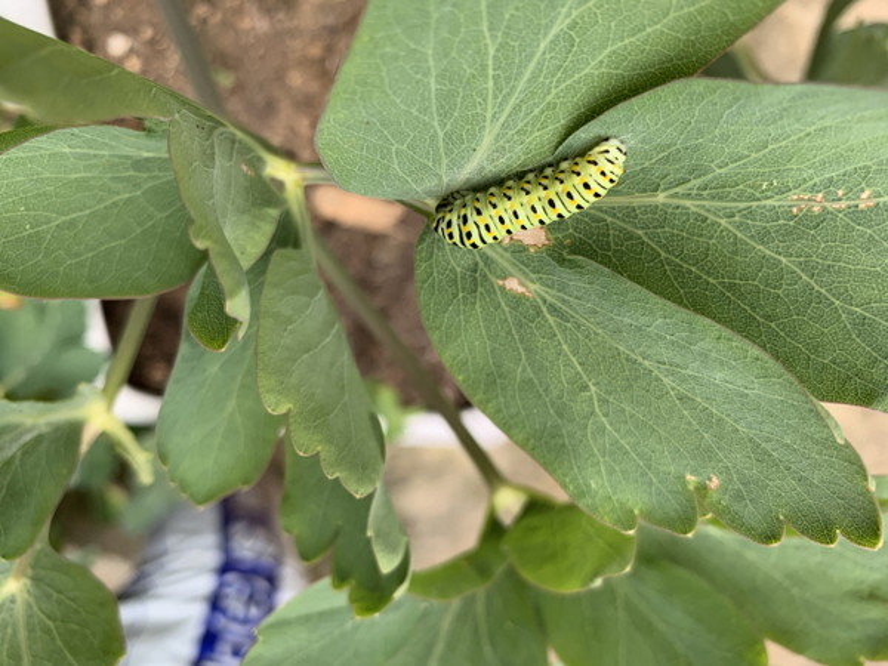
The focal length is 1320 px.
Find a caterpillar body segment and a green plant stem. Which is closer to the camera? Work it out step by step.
Caterpillar body segment: at (530, 197), depth ~ 19.8 cm
Green plant stem: at (406, 361), depth ~ 26.1 cm
Comparison: 19.8 < 26.1
Closer: caterpillar body segment
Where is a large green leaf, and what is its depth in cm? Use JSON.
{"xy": [640, 398], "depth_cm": 20.2}
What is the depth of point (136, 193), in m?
0.21
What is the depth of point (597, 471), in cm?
20.7
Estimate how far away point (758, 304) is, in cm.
20.0
